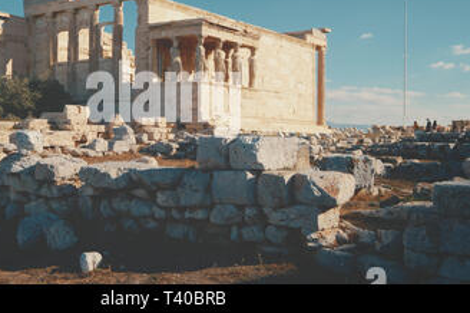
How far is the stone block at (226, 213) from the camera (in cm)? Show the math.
Edge pixels: (209, 215), (242, 215)
True span: about 36.9 cm
Span in the image = 242 - 209 = 33 px
Focal length: about 510 px
Depth = focal length * true span / span in the image = 510 * 36.9 / 33 = 570.3 cm
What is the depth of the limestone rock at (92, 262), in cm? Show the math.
Edge pixels: (79, 260), (102, 260)
True span: about 24.6 cm
Span in the image = 102 - 79 = 23 px
Depth = focal length * true span / span in the image = 510 * 24.6 / 23 = 545.5 cm
